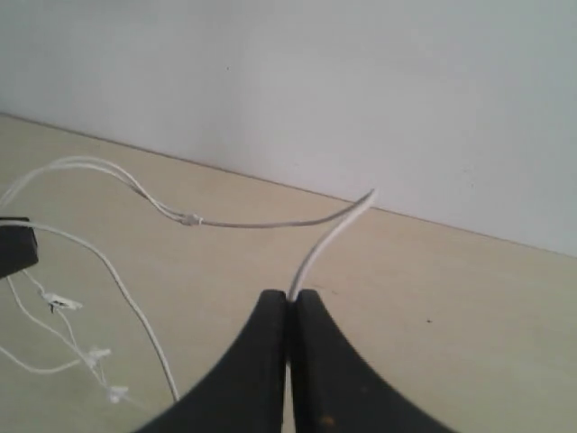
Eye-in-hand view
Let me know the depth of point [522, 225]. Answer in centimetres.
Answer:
Approx. 54 cm.
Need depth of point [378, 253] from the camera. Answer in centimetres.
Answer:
Approx. 54 cm.
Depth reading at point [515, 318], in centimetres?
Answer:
Approx. 50 cm.
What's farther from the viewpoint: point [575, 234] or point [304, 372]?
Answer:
Point [575, 234].
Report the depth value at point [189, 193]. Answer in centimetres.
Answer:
Approx. 58 cm.
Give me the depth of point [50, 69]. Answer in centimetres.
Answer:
Approx. 56 cm.
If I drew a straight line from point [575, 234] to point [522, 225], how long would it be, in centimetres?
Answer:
Approx. 6 cm.
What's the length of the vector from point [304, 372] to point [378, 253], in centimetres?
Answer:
Approx. 47 cm.
